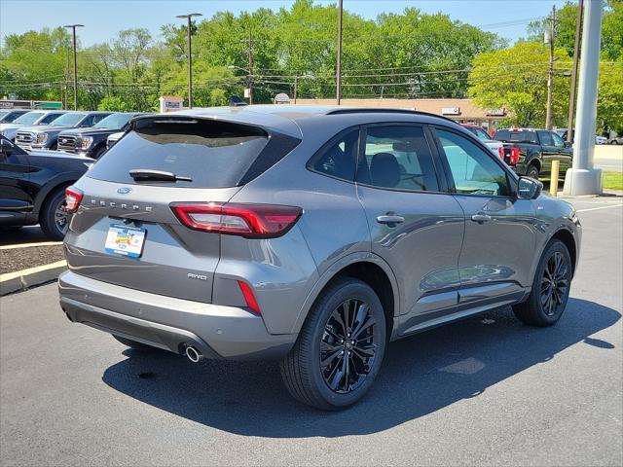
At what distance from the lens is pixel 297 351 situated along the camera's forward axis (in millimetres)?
4008

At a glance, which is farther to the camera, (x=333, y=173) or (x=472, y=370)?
(x=472, y=370)

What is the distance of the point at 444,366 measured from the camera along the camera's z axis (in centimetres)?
516

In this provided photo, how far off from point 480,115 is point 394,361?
76.1 m

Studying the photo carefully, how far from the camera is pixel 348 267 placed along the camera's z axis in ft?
13.8

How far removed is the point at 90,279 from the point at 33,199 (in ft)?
18.4

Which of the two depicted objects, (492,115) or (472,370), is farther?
(492,115)

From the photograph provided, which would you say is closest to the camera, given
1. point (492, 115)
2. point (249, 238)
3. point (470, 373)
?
point (249, 238)

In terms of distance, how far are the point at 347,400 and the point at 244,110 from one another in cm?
196

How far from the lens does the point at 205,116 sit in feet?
13.8

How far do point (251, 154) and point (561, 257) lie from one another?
3534 mm

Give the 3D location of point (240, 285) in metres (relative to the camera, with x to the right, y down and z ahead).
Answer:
(-0.37, 0.27, 3.69)

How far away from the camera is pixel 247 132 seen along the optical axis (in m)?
4.08

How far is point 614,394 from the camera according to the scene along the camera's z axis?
4.70 metres

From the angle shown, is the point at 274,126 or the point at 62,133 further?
the point at 62,133

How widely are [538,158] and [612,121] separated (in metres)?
46.5

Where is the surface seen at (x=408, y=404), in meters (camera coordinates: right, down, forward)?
(0.61, 1.08, 4.43)

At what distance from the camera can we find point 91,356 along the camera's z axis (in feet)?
17.1

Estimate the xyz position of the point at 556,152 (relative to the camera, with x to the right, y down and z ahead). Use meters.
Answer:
(7.87, -2.61, 22.50)

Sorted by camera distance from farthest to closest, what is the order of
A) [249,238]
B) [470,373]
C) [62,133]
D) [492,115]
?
1. [492,115]
2. [62,133]
3. [470,373]
4. [249,238]

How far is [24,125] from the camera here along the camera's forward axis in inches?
998

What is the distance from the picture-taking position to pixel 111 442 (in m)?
3.84

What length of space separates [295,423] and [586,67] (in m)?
17.8
